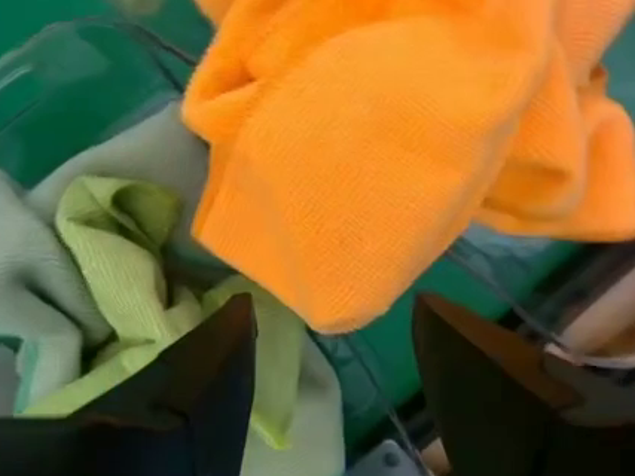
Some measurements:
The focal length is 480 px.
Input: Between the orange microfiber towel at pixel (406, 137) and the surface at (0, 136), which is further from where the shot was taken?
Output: The surface at (0, 136)
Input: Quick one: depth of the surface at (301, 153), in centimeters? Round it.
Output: 15 cm
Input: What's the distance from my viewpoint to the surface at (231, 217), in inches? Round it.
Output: 6 in
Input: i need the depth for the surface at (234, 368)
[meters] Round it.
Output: 0.08 m
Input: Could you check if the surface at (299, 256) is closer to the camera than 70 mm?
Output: No
